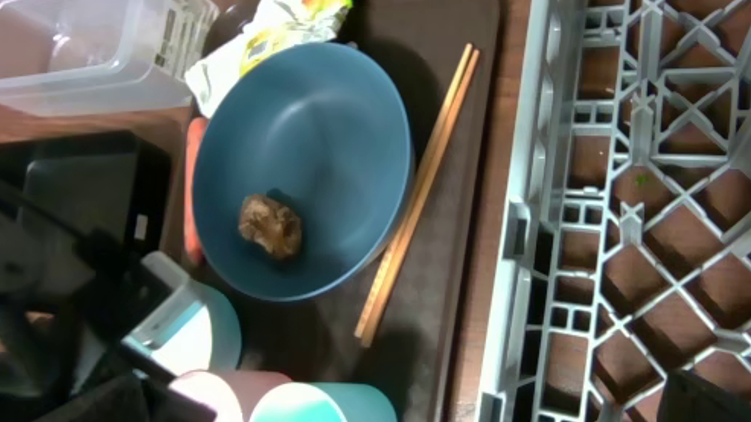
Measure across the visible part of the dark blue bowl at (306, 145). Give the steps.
True size ~ 19.9 cm
Edges: (267, 299), (339, 45)
Size in the image = sqrt((339 - 267)**2 + (299 - 45)**2) = 264 px
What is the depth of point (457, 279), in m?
0.347
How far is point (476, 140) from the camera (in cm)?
36.2
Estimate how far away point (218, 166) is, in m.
0.425
